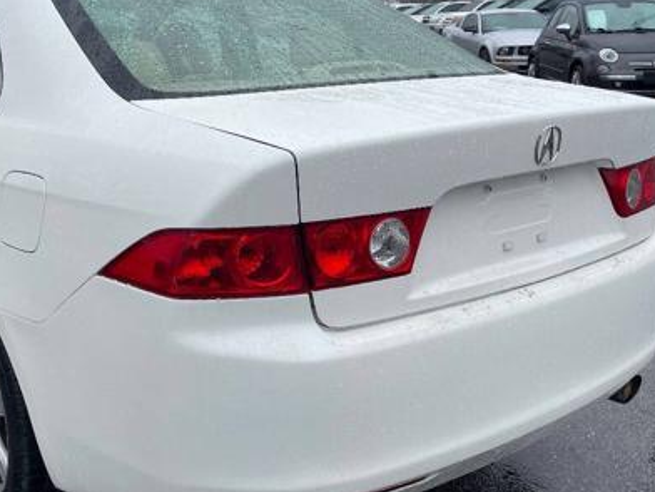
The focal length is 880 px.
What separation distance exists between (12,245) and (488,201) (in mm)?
1096

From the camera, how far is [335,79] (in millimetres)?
2342

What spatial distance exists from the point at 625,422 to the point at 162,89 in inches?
83.0

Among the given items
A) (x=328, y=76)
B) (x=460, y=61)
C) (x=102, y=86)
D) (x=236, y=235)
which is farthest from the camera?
(x=460, y=61)

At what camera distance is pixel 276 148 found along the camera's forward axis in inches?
64.7

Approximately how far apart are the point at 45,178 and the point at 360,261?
736 millimetres

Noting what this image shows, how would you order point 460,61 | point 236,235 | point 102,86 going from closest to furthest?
point 236,235, point 102,86, point 460,61

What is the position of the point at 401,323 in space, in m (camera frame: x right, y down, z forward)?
(0.15, 0.16, 1.82)

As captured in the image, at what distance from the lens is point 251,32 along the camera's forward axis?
8.01 feet

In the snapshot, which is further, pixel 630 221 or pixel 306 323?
pixel 630 221

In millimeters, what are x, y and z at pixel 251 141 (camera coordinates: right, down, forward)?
(-147, -201, 1676)

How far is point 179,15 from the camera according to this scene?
7.81ft

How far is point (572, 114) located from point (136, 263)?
109 cm

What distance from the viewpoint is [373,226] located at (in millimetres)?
1765

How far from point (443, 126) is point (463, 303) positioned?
0.39 m

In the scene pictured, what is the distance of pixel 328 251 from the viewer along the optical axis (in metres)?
1.73

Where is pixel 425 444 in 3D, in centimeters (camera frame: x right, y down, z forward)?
(20, 41, 184)

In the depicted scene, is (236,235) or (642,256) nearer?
(236,235)

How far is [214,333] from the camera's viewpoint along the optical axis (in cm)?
165

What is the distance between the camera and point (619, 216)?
236cm

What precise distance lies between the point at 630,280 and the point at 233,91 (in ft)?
3.67

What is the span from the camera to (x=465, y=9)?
32103 millimetres
